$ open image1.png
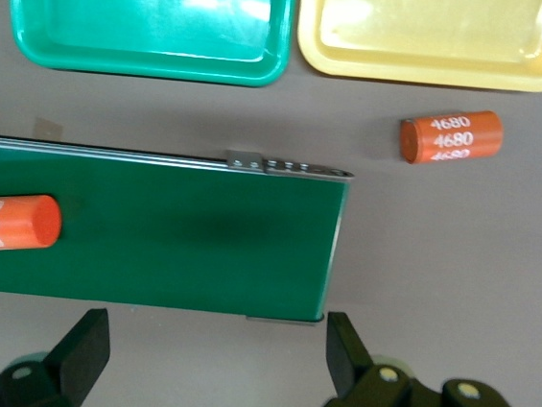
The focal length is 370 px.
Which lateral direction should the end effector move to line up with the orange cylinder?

Left

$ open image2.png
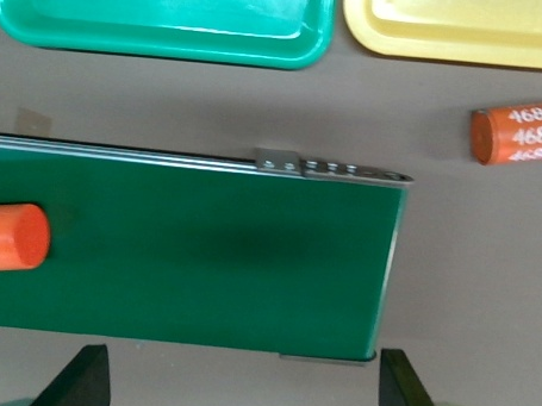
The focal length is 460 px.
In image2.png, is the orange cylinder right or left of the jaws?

Left

